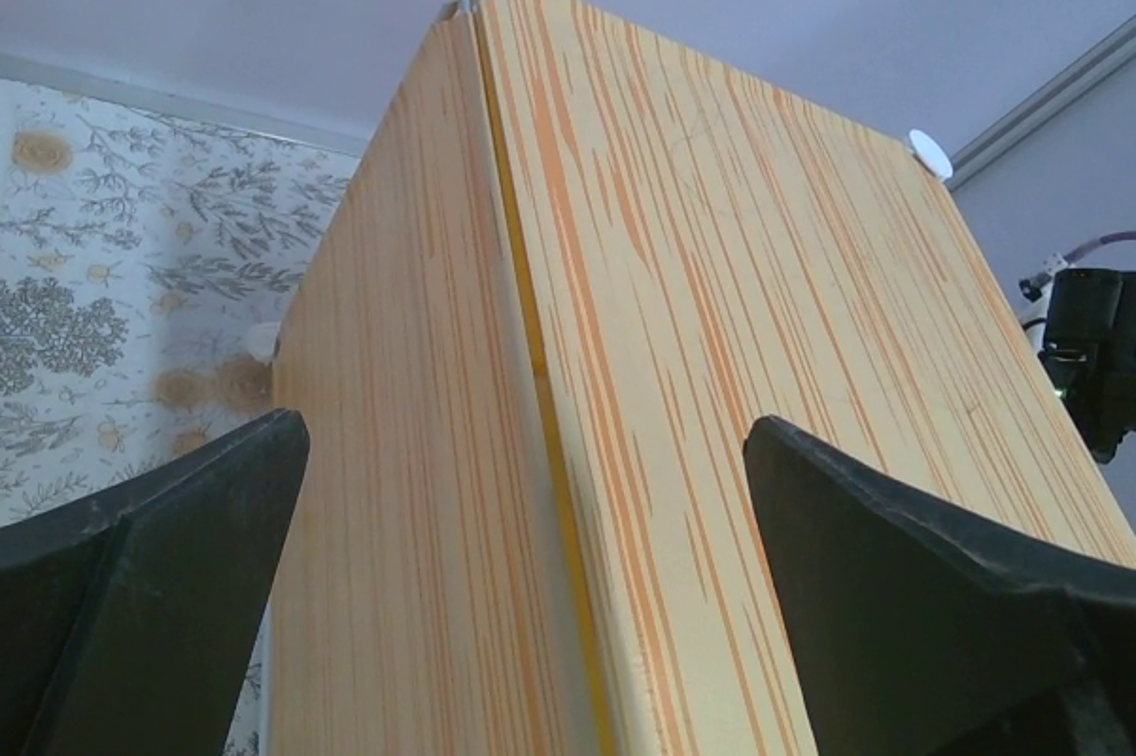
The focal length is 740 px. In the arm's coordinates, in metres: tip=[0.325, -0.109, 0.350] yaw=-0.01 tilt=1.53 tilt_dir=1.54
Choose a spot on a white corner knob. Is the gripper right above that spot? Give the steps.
White corner knob: pixel (923, 148)
Spot straight below the gripper: (459, 479)
Error right in the picture ≈ 0.273 m
Error up in the picture ≈ 0.268 m
Picture right, in the arm's axes = (cos(yaw), sin(yaw)) = (cos(-0.01), sin(-0.01)) = (1.000, -0.010)
Picture up, in the arm's axes = (-sin(yaw), cos(yaw)) = (0.010, 1.000)
Move = error right × picture right + error up × picture up = 0.273 × (1.000, -0.010) + 0.268 × (0.010, 1.000) = (0.276, 0.265) m
Target = tip + move = (0.325, -0.109) + (0.276, 0.265) = (0.601, 0.156) m
Distance to move = √(0.276² + 0.265²) = 0.383 m
Lined up (within 0.02 m)? 0.383 ≥ 0.02, so no
